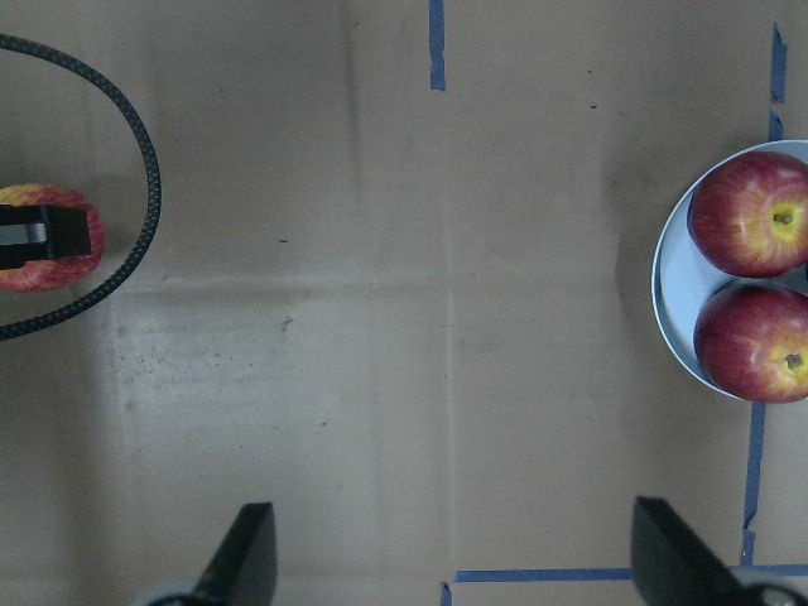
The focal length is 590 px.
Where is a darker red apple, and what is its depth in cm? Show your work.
Position in the image: (750, 340)
Edge pixels: (751, 285), (751, 400)
Span in pixels = 400 - 285 = 115 px
Actual span ≈ 7.4 cm
Distance from the camera = focal length * actual span / span in pixels = 590 * 7.4 / 115 = 38.0 cm
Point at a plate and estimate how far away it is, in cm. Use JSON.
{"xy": [686, 278], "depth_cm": 41.0}
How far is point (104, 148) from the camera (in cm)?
41.4
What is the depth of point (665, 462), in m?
0.44
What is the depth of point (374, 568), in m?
0.46
